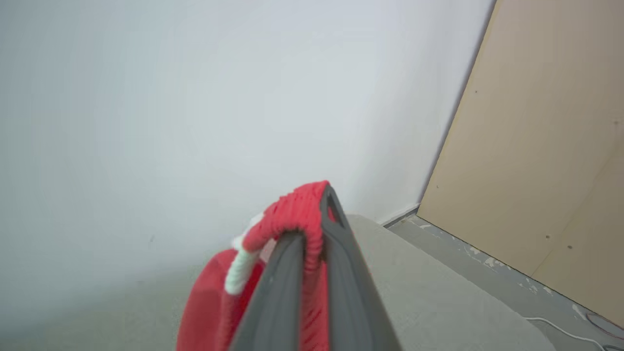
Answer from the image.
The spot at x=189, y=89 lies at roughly 401 mm from the camera.
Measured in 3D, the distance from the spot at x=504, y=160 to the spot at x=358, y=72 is 772 mm.
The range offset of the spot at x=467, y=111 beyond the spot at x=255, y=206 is 459 mm.
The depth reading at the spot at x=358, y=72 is 671 mm.
